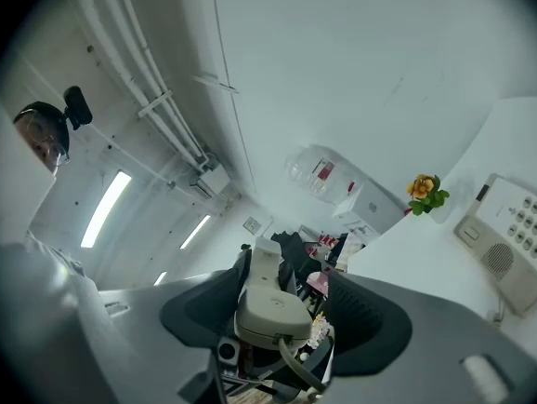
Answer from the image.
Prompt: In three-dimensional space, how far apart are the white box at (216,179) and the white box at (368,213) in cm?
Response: ~304.4 cm

